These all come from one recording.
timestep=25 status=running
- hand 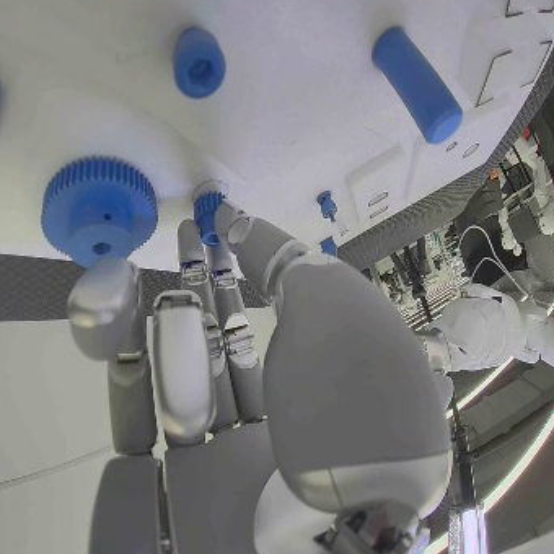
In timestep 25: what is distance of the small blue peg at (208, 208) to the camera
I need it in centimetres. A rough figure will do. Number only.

12

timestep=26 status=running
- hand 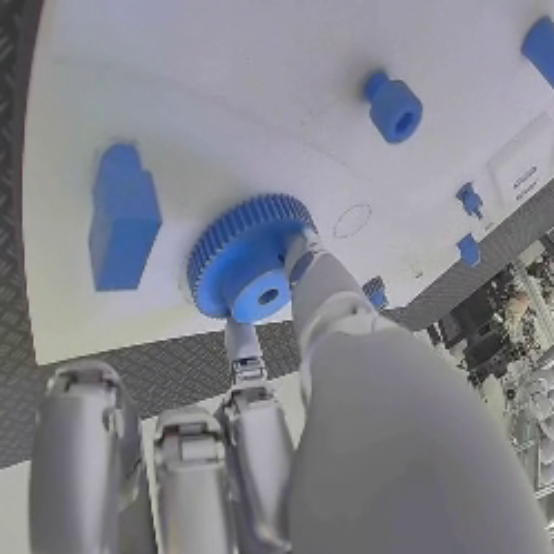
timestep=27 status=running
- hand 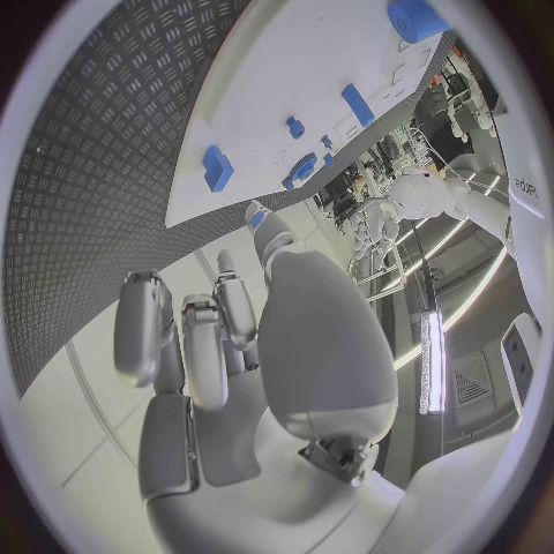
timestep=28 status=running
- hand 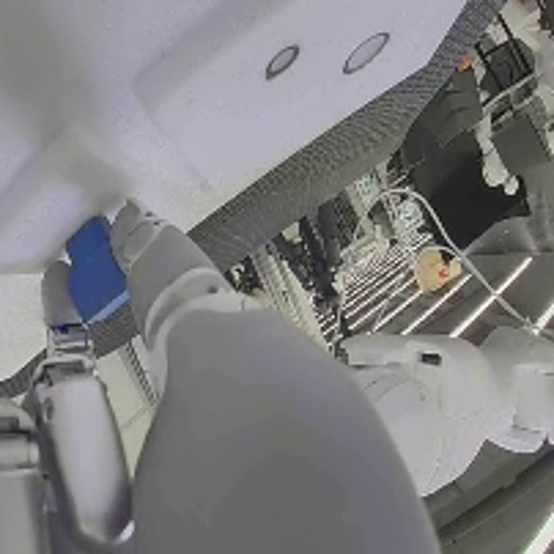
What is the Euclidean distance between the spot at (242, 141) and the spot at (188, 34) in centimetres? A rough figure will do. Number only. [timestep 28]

8

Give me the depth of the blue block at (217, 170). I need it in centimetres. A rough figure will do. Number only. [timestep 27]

11

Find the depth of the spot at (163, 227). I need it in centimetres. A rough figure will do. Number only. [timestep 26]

11

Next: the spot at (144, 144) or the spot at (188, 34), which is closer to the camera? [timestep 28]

spot at (188, 34)

